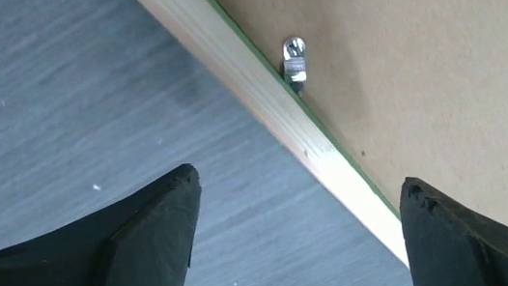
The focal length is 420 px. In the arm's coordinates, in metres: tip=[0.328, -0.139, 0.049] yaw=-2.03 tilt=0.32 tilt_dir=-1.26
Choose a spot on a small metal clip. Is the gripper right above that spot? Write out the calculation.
Small metal clip: pixel (293, 44)
Where the gripper would land: (286, 140)
Error right in the picture ~ 0.004 m
Error up in the picture ~ 0.041 m
Picture right, in the arm's axes = (cos(yaw), sin(yaw)) = (cos(-2.03), sin(-2.03)) = (-0.443, -0.896)
Picture up, in the arm's axes = (-sin(yaw), cos(yaw)) = (0.896, -0.443)
Move = error right * picture right + error up * picture up = 0.004 * (-0.443, -0.896) + 0.041 * (0.896, -0.443) = (0.035, -0.022) m
Target = tip + move = (0.328, -0.139) + (0.035, -0.022) = (0.363, -0.161) m
Length of the move = sqrt(0.035**2 + (-0.022)**2) = 0.041 m
Lined up (within 0.02 m)? 0.041 >= 0.02, so no
